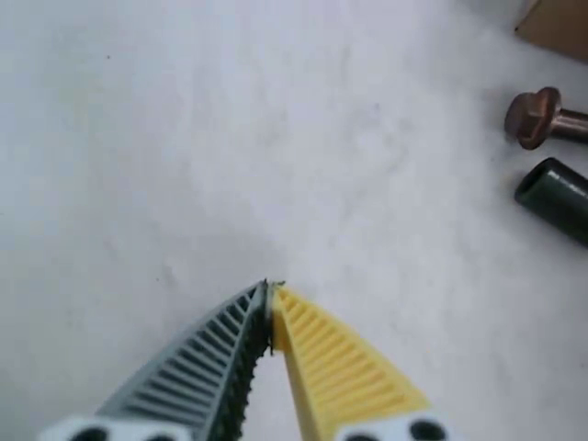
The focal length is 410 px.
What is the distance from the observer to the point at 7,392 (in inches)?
6.15

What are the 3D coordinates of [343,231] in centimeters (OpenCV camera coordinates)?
(1.8, 0.4, 15.4)

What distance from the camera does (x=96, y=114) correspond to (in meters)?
0.167

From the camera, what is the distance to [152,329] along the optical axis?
0.507 feet

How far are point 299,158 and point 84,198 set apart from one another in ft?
0.280

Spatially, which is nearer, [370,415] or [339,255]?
[370,415]

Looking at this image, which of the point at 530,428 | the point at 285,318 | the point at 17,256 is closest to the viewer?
the point at 285,318

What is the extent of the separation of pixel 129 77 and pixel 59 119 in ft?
0.108

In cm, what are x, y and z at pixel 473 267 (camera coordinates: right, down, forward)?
(6.4, 1.7, 14.9)

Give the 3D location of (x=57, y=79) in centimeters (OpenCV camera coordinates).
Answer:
(-9.7, -5.8, 17.1)

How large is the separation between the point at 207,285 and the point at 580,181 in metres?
0.131

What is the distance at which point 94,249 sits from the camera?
0.527 feet

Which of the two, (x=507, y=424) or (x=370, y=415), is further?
(x=507, y=424)

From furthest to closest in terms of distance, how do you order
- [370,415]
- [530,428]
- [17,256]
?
1. [17,256]
2. [530,428]
3. [370,415]

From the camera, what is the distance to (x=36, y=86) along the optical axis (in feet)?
0.562

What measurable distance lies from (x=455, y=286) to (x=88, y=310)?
136mm

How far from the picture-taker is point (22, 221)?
165mm

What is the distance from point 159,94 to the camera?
0.545 ft

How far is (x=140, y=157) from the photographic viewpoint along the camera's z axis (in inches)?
6.44

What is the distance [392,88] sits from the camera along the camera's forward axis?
0.159 metres

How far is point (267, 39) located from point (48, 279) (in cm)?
12.7

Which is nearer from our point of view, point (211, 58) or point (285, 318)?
point (285, 318)

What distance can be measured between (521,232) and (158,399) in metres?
0.130
